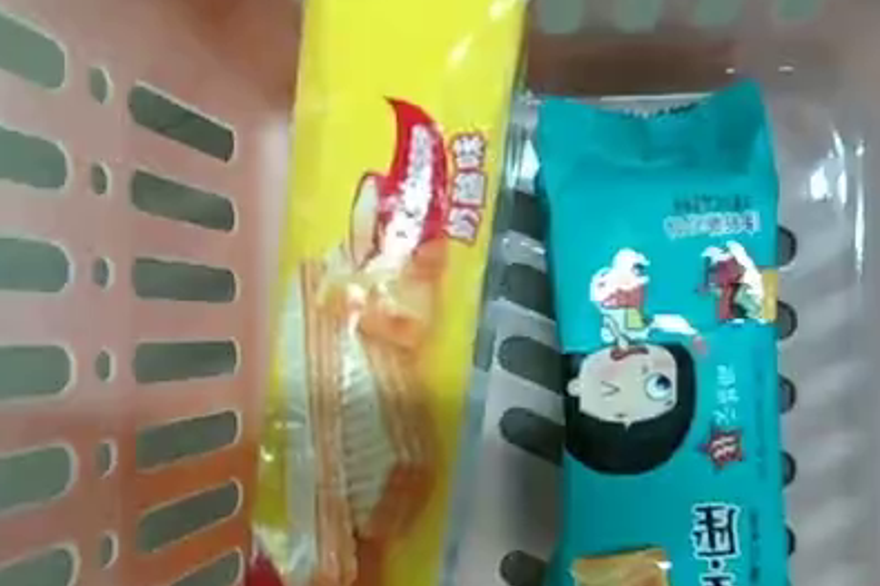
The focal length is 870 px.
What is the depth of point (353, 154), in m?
0.12
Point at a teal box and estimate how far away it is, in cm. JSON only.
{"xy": [669, 399], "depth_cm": 17.9}
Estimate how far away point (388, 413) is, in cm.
12.6
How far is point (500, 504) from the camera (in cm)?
22.0
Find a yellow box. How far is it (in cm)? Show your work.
Location: (382, 333)
Edges: (269, 400), (467, 430)
Apparent size = √((467 − 269)² + (430 − 400)²) = 200 px
True size ≈ 3.0 cm
Distance from the camera = focal length × true size ÷ apparent size = 870 × 3.0 ÷ 200 = 13.1 cm
